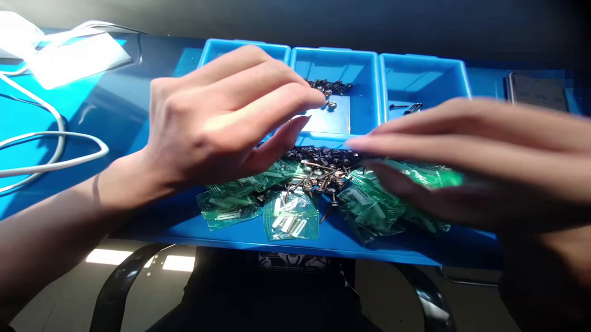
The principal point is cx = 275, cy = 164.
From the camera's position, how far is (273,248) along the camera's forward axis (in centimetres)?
15.7

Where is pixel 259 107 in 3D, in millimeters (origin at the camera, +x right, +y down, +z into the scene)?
(-7, -34, 65)

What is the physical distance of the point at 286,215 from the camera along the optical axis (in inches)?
6.31

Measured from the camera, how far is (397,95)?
8.78 inches

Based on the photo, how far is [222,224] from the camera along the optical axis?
158 mm

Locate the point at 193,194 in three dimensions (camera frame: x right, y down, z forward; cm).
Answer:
(-8.8, 4.3, 15.6)

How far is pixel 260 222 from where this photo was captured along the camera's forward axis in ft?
0.525

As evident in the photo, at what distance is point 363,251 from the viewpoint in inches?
6.17

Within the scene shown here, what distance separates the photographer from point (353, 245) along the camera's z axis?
0.516 ft

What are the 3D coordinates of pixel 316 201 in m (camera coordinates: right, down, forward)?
(0.046, 0.057, 0.169)

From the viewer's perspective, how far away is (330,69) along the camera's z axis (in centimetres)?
18.9

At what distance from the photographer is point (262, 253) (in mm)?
259
